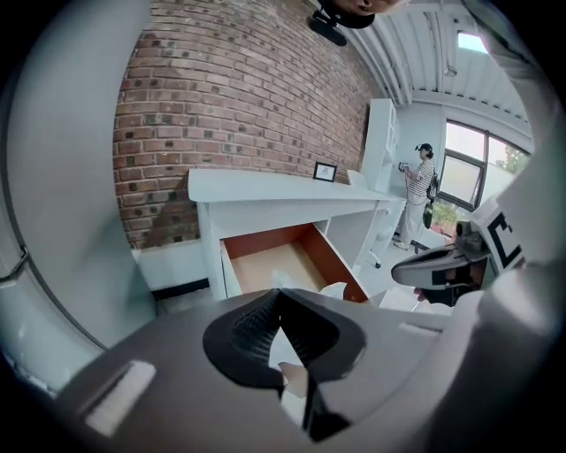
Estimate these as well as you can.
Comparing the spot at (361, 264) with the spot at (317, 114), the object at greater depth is the spot at (361, 264).
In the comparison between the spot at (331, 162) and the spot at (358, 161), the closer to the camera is the spot at (331, 162).
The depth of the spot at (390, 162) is 65.1 in.
